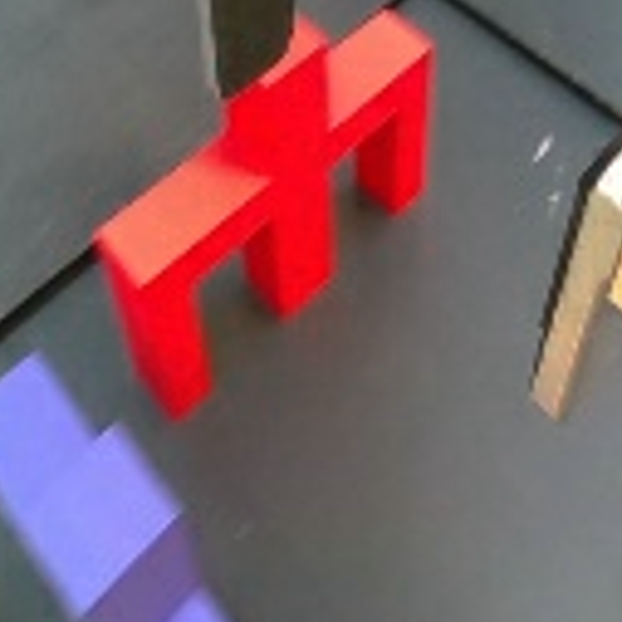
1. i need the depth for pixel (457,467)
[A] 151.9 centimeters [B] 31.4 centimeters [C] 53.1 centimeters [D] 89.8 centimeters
B
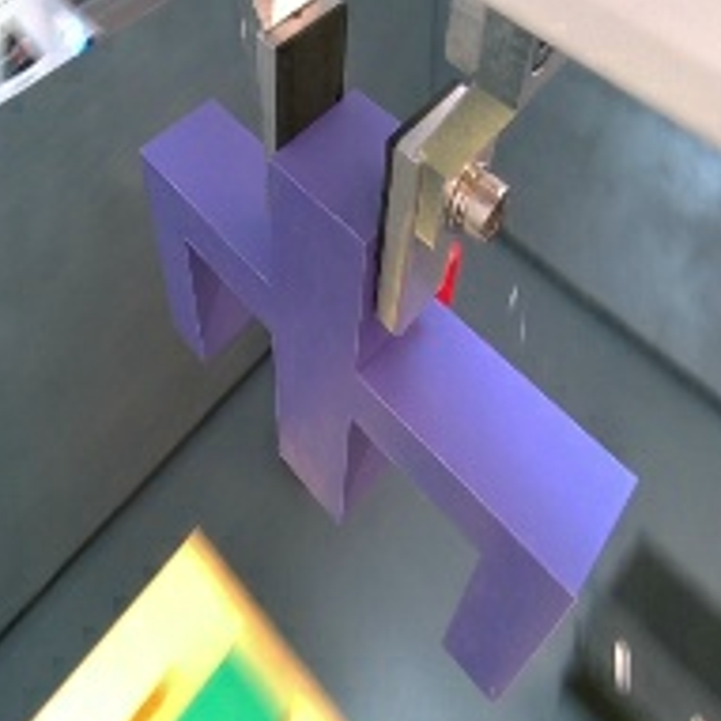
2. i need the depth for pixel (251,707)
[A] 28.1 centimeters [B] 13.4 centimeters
A
